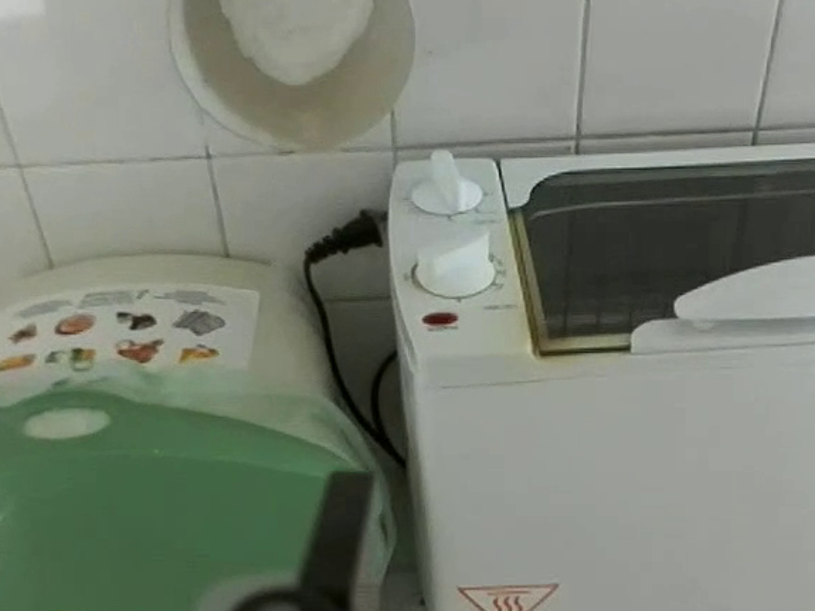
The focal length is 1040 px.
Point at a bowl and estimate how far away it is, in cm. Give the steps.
Location: (389, 36)
Edges: (169, 29), (414, 29)
Apparent size = 414 − 169 = 245 px
True size ≈ 12.3 cm
Distance from the camera = focal length × true size ÷ apparent size = 1040 × 12.3 ÷ 245 = 52.2 cm
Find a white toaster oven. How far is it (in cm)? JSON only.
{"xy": [757, 478], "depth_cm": 53.3}
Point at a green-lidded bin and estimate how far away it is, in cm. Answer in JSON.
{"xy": [92, 503], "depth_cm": 49.2}
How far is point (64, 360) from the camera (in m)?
0.534
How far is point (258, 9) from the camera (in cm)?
53.4
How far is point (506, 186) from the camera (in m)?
0.578
